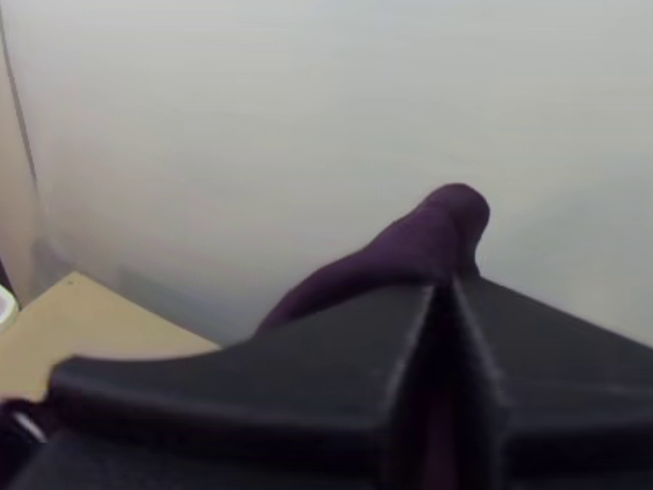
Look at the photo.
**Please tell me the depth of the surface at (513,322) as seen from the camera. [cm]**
7

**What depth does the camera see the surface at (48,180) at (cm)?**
110

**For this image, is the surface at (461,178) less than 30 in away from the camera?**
Yep

